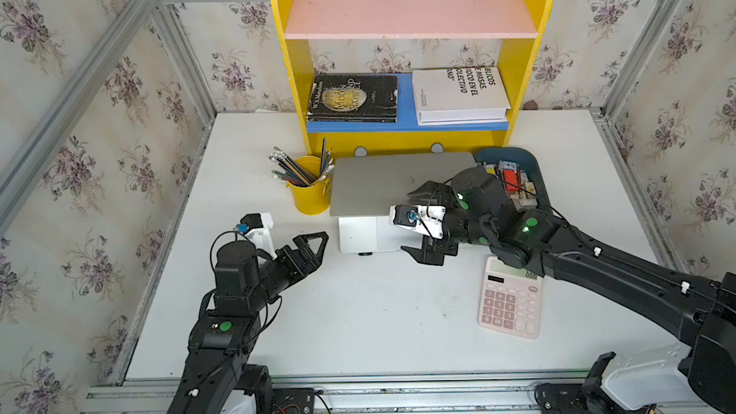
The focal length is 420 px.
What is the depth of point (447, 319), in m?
0.856
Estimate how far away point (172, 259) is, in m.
0.936
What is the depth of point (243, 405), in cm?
61.3
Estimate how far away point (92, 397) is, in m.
0.773
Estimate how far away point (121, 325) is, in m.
0.863
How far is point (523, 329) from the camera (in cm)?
83.0
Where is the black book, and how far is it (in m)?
(373, 98), 1.036 m
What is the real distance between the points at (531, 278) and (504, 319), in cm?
10.3
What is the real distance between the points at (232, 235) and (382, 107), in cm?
46.4
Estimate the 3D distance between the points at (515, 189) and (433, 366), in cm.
45.1
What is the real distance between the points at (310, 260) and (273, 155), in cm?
29.7
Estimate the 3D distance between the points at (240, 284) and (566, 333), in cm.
63.5
